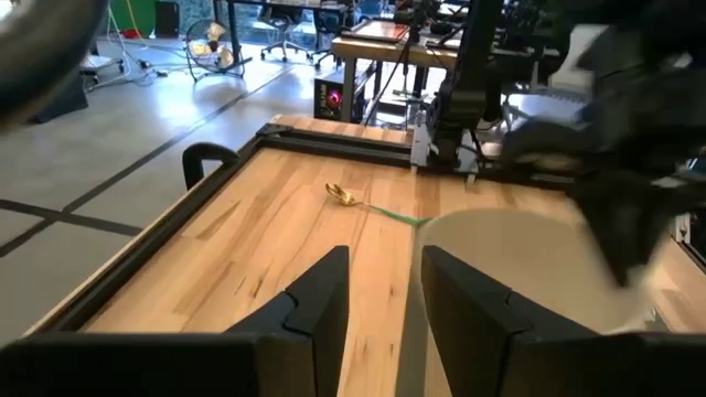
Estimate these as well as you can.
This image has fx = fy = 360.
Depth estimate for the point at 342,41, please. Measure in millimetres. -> It's roughly 1864mm from the lens.
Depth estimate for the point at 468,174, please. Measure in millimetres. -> It's roughly 668mm from the lens.
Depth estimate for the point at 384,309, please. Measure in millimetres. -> It's roughly 404mm from the lens.
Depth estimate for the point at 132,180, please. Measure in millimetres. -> It's roughly 2245mm from the lens.
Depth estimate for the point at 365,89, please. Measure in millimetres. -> It's roughly 2863mm from the lens.
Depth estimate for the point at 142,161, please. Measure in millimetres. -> It's roughly 2445mm from the lens.
